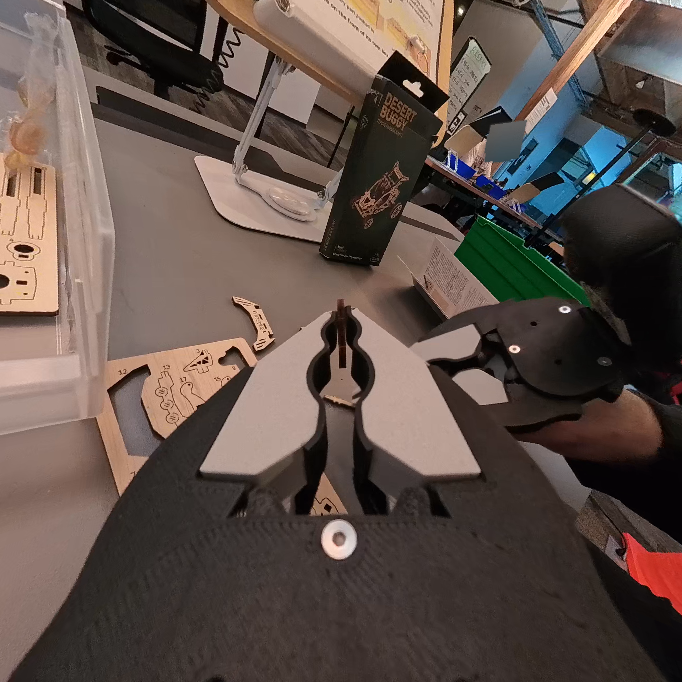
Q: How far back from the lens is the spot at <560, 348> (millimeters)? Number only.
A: 169
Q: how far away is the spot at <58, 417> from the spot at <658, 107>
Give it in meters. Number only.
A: 7.868
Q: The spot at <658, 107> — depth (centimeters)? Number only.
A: 460.8
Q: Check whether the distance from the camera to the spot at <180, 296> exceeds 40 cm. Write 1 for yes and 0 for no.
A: 0
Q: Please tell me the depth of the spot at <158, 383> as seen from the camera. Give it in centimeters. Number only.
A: 16.1
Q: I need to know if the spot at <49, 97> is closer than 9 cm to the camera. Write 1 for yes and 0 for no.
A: 0
